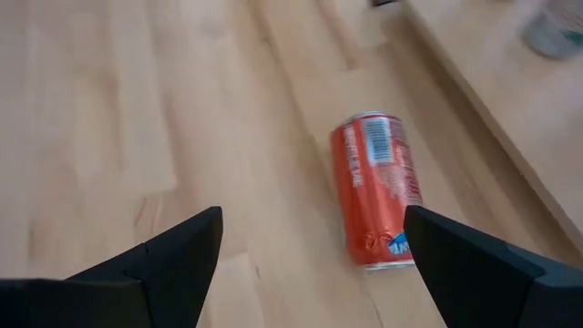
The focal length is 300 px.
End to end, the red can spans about 12.2 centimeters.
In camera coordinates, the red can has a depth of 22.3 centimeters.
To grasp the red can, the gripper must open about 6.2 centimeters.
